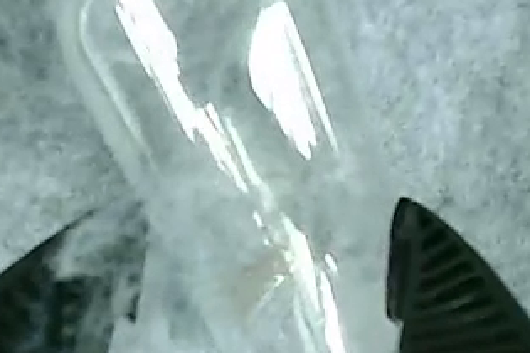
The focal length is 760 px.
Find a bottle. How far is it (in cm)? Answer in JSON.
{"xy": [202, 44], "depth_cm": 13.1}
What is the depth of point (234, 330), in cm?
16.0
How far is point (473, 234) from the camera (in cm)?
18.7
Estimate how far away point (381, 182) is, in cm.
16.4
